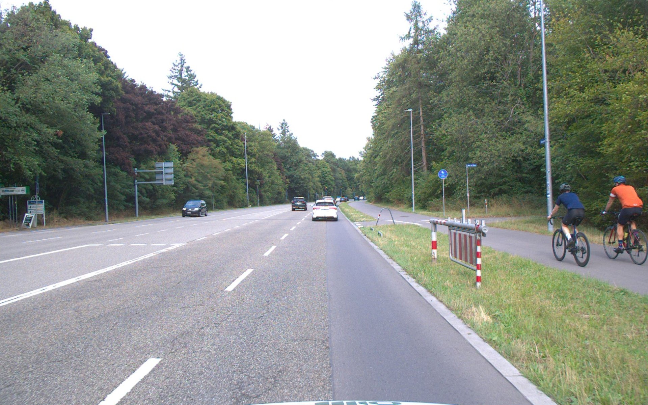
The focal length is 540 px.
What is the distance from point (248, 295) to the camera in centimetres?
901

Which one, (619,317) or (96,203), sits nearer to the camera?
(619,317)

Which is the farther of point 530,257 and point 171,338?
point 530,257

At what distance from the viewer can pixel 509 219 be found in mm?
26241

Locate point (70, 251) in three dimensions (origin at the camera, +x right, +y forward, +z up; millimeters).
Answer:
(-8165, 17201, -1563)

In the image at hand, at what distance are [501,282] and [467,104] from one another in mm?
33447

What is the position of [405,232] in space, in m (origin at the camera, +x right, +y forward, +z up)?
(3.19, 22.93, -1.35)

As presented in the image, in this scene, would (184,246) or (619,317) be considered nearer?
(619,317)

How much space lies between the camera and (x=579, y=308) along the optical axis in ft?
25.7

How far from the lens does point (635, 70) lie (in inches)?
576

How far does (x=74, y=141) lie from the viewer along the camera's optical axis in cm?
4143

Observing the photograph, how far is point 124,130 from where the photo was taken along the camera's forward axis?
188ft

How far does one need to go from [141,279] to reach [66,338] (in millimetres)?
4753

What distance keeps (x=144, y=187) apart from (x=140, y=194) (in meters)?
0.85

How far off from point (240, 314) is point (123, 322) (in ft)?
5.01

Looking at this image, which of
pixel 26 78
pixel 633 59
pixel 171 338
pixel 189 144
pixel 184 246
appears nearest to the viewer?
pixel 171 338

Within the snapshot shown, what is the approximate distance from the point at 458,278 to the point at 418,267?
144 centimetres

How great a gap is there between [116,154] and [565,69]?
127ft

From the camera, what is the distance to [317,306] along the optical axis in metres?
7.99

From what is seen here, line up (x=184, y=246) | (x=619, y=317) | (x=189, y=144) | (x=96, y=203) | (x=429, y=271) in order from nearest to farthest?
(x=619, y=317), (x=429, y=271), (x=184, y=246), (x=96, y=203), (x=189, y=144)

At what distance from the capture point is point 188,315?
295 inches

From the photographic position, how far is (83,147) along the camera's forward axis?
4142 cm

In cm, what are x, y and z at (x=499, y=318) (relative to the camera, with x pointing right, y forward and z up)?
(228, 729, -153)
